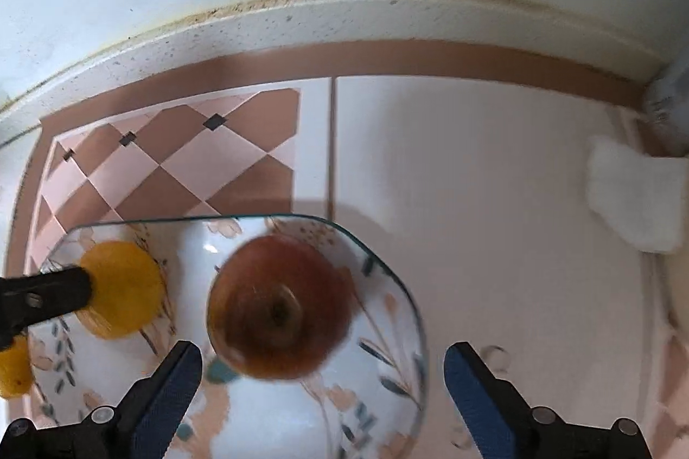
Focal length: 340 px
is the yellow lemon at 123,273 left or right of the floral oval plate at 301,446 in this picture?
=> left
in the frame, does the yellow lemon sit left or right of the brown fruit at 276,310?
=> left
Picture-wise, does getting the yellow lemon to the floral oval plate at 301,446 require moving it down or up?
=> down
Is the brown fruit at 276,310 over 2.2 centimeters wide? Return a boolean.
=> true
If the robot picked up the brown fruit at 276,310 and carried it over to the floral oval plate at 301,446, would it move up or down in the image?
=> down
